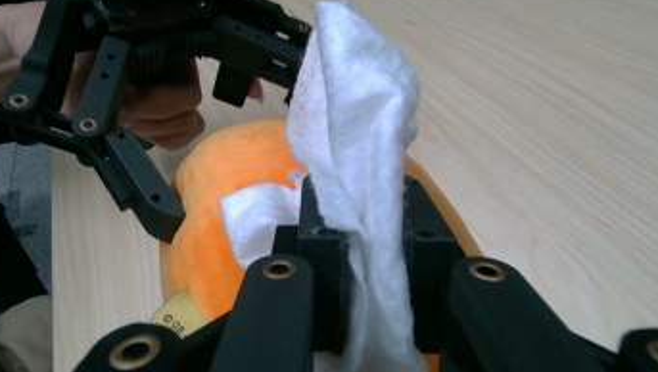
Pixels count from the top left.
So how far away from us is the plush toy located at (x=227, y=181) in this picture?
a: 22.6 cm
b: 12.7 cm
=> b
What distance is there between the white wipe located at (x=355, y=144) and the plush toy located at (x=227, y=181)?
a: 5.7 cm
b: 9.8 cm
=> a
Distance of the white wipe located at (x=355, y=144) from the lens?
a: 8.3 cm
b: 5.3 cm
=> a
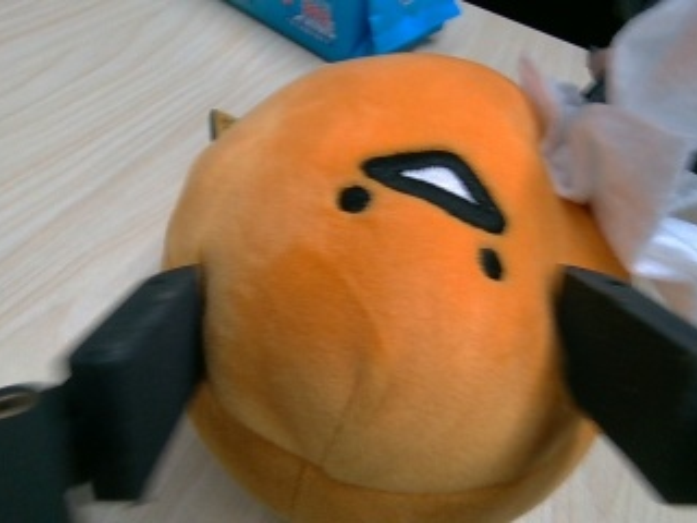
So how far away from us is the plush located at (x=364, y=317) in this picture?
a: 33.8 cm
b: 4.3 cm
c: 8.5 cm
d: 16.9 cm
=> c
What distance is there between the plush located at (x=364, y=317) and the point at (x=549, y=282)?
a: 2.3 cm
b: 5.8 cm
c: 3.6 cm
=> c
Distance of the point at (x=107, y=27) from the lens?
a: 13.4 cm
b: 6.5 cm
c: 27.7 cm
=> c
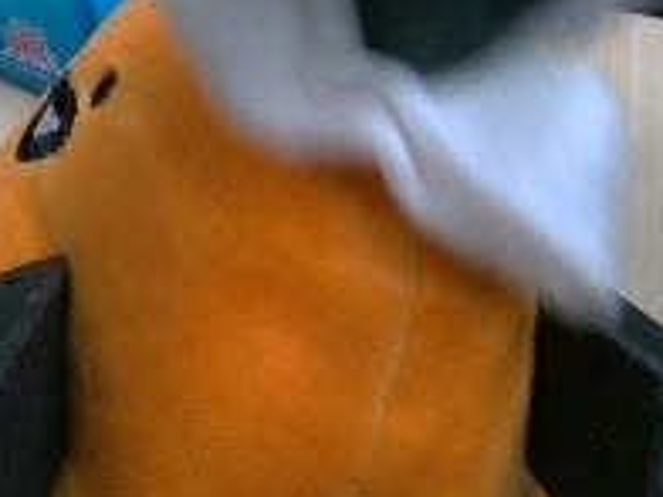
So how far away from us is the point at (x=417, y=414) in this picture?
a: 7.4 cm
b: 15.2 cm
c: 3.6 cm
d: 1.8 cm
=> a
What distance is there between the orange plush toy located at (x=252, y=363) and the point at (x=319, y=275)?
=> 1.1 cm.
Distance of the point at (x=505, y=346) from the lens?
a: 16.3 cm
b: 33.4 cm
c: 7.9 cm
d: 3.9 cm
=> c
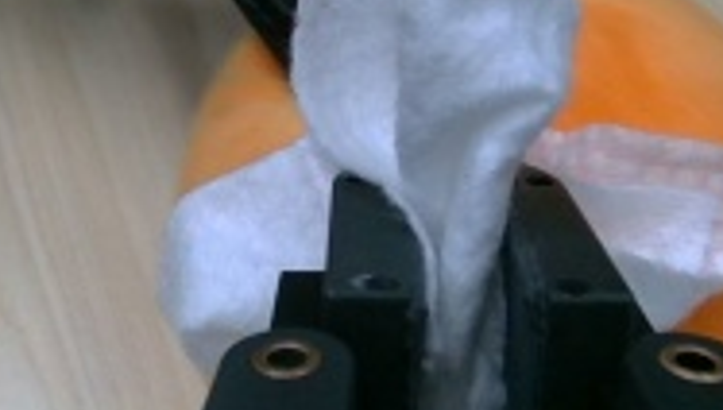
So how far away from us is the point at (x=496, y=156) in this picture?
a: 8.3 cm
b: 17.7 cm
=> a
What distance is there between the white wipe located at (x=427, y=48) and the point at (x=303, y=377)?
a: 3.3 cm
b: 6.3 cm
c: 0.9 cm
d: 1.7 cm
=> a
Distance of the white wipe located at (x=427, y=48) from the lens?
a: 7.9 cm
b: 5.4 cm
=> a
